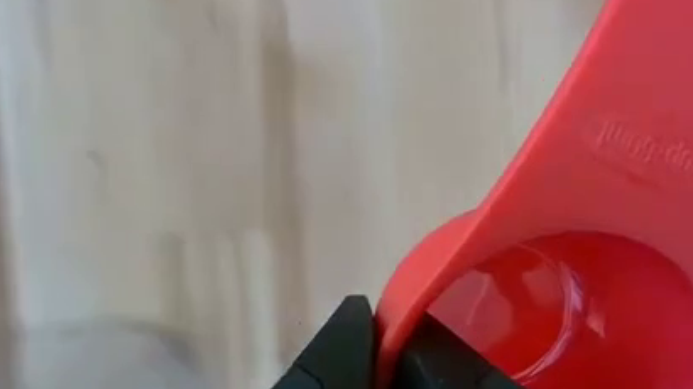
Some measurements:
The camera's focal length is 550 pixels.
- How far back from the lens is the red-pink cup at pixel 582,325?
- 110 millimeters
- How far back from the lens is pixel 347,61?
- 198 millimeters
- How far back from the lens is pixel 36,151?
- 182 millimeters
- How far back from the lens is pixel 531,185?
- 92 millimeters
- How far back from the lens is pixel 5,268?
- 180 millimeters
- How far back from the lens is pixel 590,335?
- 110 millimeters
